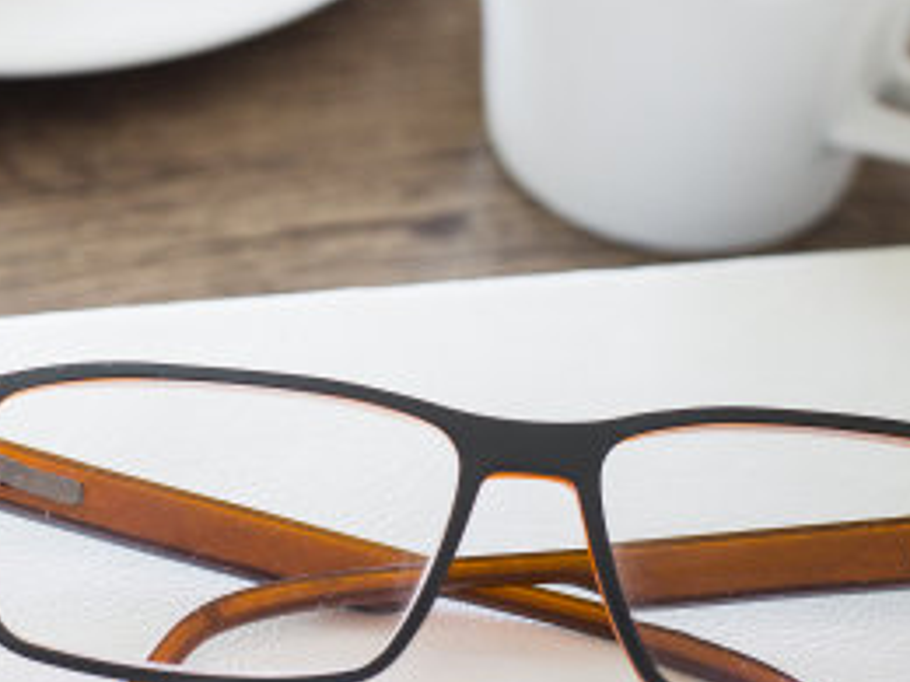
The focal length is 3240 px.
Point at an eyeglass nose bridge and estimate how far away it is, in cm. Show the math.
Location: (533, 452)
Edges: (460, 449), (607, 452)
Span in pixels = sqrt((607 - 460)^2 + (452 - 449)^2) = 147 px
Real span: about 1.8 cm
Depth = focal length * real span / span in pixels = 3240 * 1.8 / 147 = 39.7 cm
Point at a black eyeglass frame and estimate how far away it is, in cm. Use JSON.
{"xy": [523, 459], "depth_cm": 39.0}
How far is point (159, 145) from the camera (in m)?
0.485
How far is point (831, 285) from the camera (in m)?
0.434
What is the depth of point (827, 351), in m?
0.425
